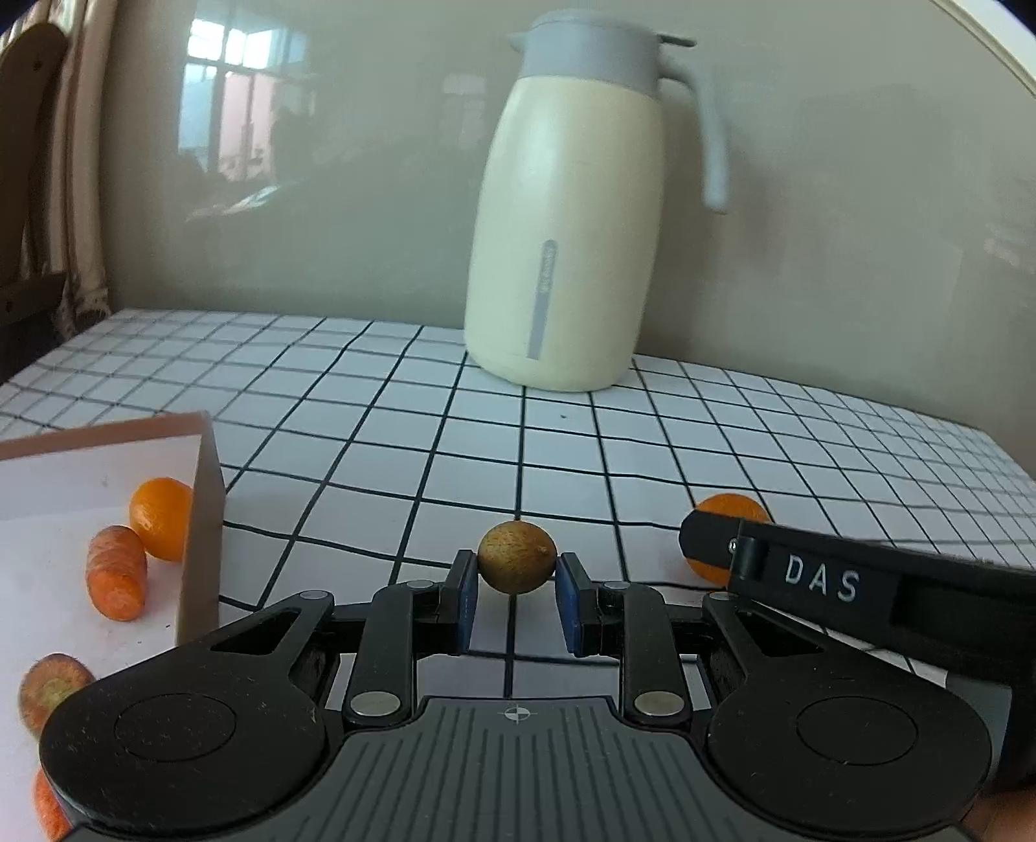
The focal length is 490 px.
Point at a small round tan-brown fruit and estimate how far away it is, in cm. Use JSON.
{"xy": [516, 550], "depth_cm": 14.1}
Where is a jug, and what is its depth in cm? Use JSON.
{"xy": [570, 203], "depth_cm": 26.8}
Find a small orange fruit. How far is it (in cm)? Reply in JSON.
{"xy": [160, 507], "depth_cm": 14.3}
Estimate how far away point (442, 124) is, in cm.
35.6
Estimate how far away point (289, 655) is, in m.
0.068
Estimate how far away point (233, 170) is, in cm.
36.9
